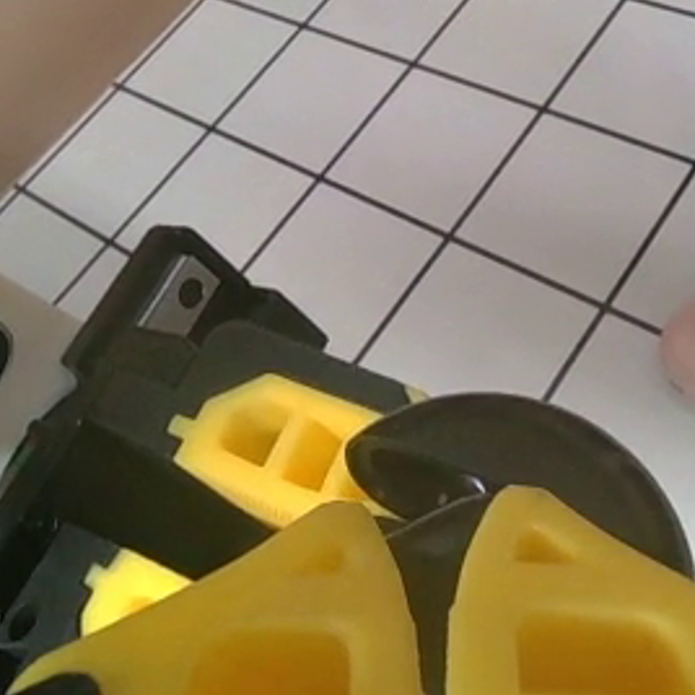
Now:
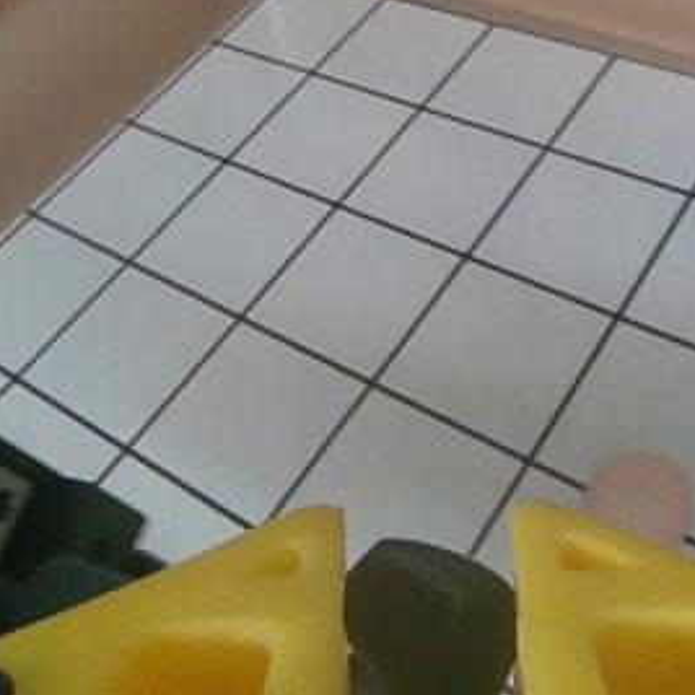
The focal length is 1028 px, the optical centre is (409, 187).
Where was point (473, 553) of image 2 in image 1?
[548, 397]
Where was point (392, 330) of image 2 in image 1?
[469, 185]
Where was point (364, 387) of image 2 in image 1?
[441, 241]
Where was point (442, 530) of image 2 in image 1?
[515, 376]
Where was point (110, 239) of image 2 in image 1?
[193, 108]
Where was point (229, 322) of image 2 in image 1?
[309, 182]
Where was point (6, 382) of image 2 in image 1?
[101, 246]
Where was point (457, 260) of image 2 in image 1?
[534, 113]
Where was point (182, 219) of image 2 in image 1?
[262, 84]
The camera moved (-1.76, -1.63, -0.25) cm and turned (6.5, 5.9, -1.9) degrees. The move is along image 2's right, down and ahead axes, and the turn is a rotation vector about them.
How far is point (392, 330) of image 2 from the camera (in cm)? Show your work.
Same point in image 1: (469, 185)
Lens distortion: small
Without the rotation = (469, 185) rotated by (-6.5, -5.9, 1.9) degrees = (361, 302)
Disparity in x = 361 − 392 = -31 px
Pixels from centre = 361 − 409 = -48 px
Depth = (focal length × move right − pixels from centre × move ahead) ÷ disparity = (1028 × (-1.76) − (-48) × (-0.25)) ÷ (-31) = (-1809.28 − 12) ÷ (-31) = -1821.28 ÷ (-31) = 58.8 cm
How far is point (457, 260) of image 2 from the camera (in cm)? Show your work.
Same point in image 1: (534, 113)
Lens distortion: small
Without the rotation = (534, 113) rotated by (-6.5, -5.9, 1.9) degrees = (428, 232)
Disparity in x = 428 − 457 = -29 px
Pixels from centre = 428 − 409 = 19 px
Depth = (focal length × move right − pixels from centre × move ahead) ÷ disparity = (1028 × (-1.76) − 19 × (-0.25)) ÷ (-29) = (-1809.28 − (-4.75)) ÷ (-29) = -1804.53 ÷ (-29) = 62.2 cm
